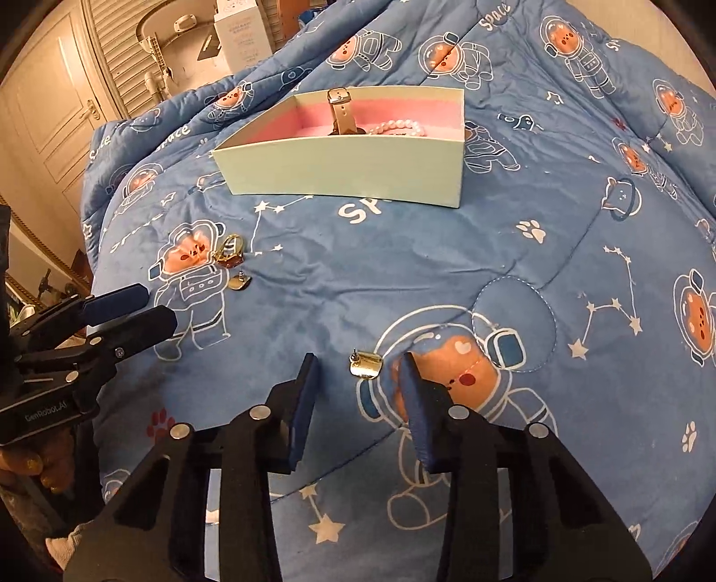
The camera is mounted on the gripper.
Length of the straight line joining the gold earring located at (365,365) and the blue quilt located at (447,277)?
6.3 cm

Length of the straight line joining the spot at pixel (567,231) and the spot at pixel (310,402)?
18.7 cm

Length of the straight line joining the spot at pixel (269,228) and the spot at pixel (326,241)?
4.7 cm

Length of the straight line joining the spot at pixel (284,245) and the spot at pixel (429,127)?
20.6 cm

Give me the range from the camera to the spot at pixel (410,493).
8.3 cm

